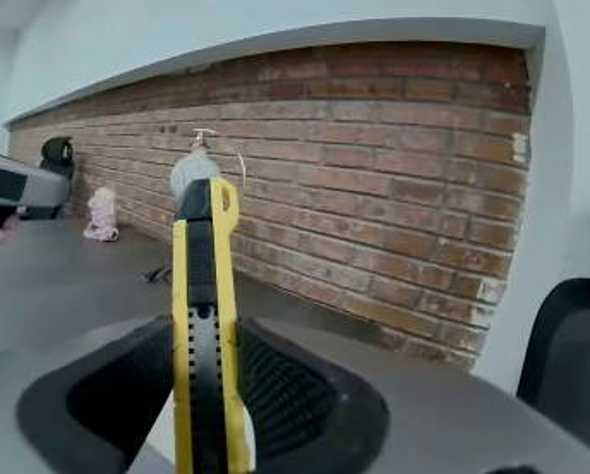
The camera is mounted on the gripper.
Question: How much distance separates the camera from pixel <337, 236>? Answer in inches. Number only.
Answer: 26.8

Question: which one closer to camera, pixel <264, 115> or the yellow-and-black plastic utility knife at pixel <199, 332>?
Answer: yellow-and-black plastic utility knife at pixel <199, 332>

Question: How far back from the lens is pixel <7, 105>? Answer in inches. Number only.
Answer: 67.9

